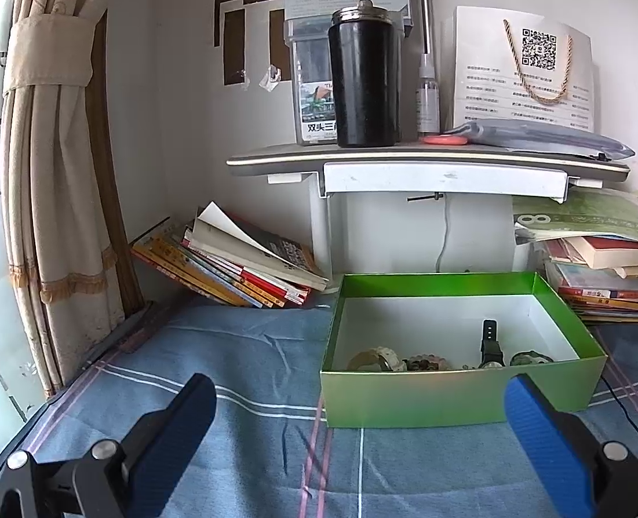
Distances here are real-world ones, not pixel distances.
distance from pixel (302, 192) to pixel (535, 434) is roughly 58.3cm
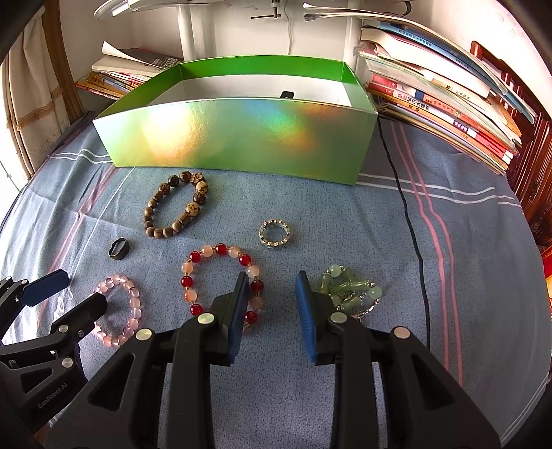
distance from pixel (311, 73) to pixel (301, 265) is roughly 28.2cm
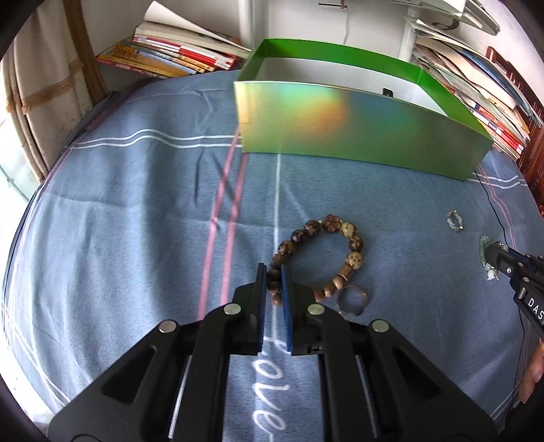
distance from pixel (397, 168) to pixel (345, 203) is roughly 8.1cm
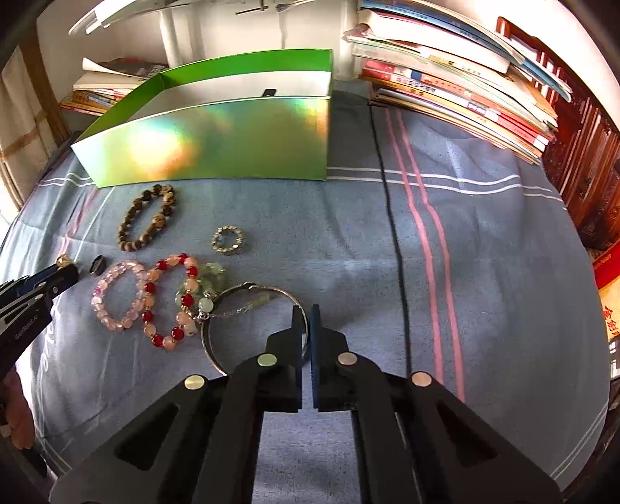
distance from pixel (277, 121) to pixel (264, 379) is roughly 14.6cm
